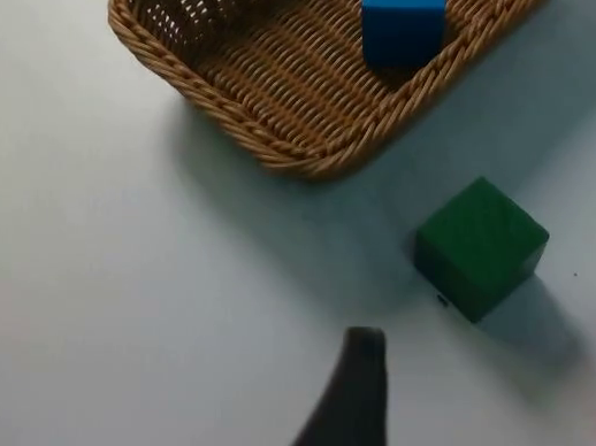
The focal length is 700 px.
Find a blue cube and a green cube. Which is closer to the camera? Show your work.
Blue cube: pixel (403, 12), depth ≈ 42.1 cm
Green cube: pixel (479, 245), depth ≈ 35.6 cm
Comparison: 35.6 < 42.1
Closer to the camera: green cube
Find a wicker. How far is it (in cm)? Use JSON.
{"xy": [244, 15], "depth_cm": 49.2}
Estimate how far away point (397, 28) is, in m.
0.43
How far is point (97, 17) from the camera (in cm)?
51.2
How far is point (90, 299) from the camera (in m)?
0.41
